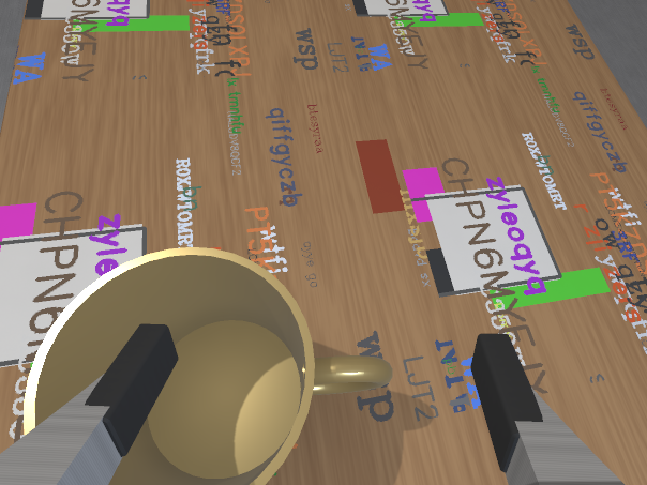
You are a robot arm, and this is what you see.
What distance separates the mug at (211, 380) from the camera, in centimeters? About 22 centimeters from the camera.
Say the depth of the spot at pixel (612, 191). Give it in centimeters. Looks like 30 centimeters.
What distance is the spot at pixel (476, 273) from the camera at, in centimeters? 26 centimeters or so.
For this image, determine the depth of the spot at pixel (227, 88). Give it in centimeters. Close to 32 centimeters.
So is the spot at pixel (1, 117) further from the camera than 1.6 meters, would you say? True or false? False
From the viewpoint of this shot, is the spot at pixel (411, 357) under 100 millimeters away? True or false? False
